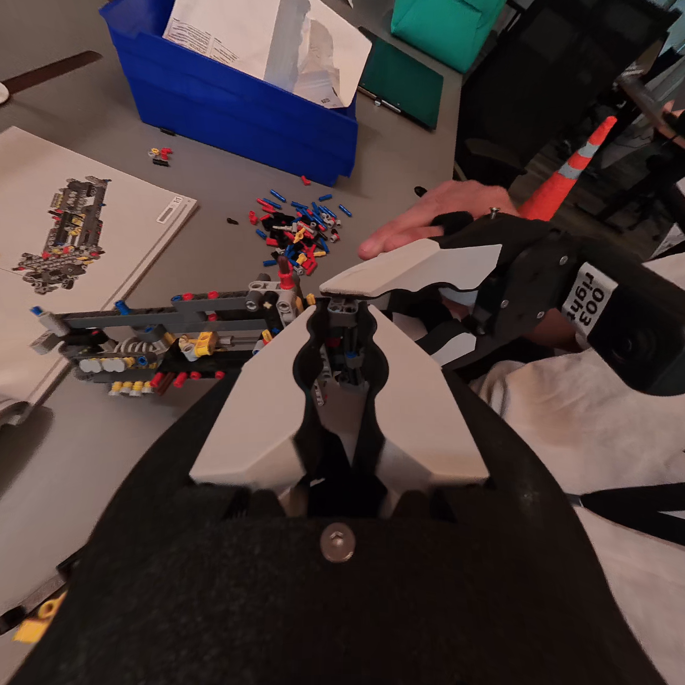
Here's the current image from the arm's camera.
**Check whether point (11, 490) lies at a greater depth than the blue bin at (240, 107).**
No

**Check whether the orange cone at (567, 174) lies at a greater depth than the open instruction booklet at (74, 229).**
Yes

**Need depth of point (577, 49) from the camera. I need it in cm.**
I'd estimate 83.1 cm.

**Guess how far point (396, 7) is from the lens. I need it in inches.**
It's roughly 34.8 in from the lens.

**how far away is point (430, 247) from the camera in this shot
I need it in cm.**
14.6 cm, roughly.

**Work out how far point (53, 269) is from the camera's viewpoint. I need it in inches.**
It's roughly 10.1 in from the lens.

